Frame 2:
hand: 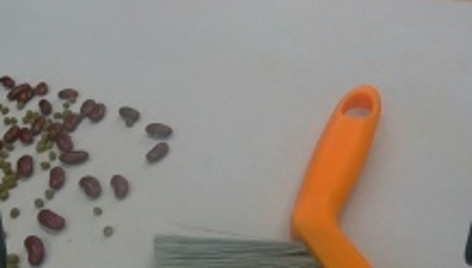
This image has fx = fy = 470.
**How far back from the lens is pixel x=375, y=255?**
19.6 cm.

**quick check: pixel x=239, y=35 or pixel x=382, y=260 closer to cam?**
Pixel x=382, y=260, by the look of it.

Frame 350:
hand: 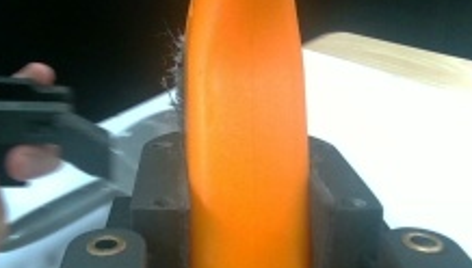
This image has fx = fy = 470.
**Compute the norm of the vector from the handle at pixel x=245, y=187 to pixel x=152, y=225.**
Best guess: 1.8 cm.

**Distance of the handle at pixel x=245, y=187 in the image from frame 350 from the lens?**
Roughly 8.2 cm.

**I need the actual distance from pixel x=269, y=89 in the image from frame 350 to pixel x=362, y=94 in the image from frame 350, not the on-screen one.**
Straight line: 43.3 cm.

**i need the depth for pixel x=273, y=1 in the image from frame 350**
Close to 8.7 cm.

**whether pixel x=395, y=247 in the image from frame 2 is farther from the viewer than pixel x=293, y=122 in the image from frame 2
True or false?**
False.

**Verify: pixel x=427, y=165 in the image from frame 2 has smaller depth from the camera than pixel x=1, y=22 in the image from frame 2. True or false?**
True.

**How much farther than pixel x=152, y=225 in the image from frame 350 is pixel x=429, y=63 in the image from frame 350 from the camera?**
My estimate is 48.8 cm.

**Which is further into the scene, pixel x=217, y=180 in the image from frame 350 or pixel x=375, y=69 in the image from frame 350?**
pixel x=375, y=69 in the image from frame 350

